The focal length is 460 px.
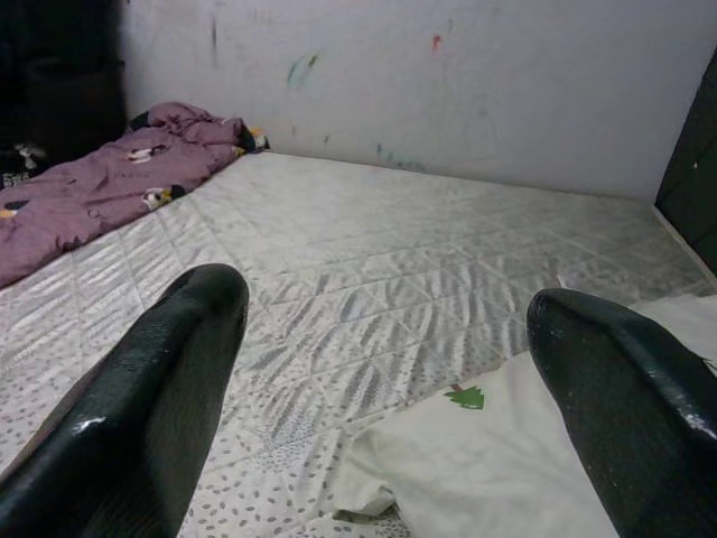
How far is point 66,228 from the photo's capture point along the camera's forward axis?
979 millimetres

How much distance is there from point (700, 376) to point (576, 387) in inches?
0.88

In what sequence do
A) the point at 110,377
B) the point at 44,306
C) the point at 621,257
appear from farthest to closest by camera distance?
1. the point at 621,257
2. the point at 44,306
3. the point at 110,377

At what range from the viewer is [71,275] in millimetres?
866

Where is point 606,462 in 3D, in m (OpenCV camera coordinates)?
(0.040, 0.032, 0.074)

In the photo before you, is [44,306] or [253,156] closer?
[44,306]

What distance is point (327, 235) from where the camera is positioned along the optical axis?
1.052 m

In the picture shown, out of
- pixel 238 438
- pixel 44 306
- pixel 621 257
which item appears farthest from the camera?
pixel 621 257

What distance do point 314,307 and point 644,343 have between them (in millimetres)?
746

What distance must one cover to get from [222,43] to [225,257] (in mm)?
923

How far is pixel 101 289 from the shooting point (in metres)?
0.829

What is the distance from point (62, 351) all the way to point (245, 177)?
2.612 feet

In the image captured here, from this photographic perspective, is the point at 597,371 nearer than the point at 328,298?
Yes

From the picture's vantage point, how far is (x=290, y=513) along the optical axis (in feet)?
1.578

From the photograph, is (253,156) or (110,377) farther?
(253,156)

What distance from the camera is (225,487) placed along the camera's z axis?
1.652ft

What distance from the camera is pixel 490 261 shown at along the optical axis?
38.76 inches

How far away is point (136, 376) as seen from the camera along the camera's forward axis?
0.200ft

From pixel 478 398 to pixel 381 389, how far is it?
0.200 m

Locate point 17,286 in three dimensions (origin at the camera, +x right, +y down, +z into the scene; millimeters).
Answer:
(-624, 37, 829)

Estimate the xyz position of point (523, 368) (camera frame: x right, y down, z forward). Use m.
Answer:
(0.182, 0.113, 0.500)

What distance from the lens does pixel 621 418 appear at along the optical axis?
69 mm

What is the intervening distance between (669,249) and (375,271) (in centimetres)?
72.2
